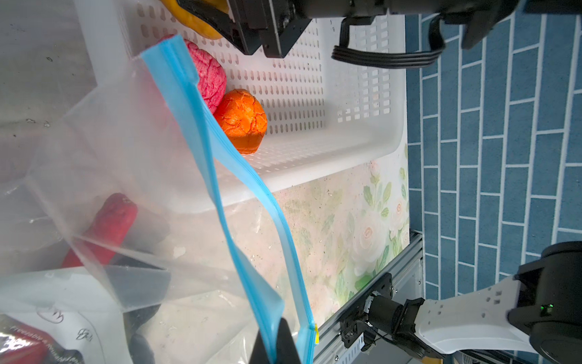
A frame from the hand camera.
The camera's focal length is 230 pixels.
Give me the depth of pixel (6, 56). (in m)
0.154 meters

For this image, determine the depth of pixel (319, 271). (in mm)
409 millimeters

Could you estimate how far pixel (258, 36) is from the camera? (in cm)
14.7 centimeters

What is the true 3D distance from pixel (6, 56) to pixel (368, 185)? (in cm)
52.3 centimeters

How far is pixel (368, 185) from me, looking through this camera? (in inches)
20.0 inches

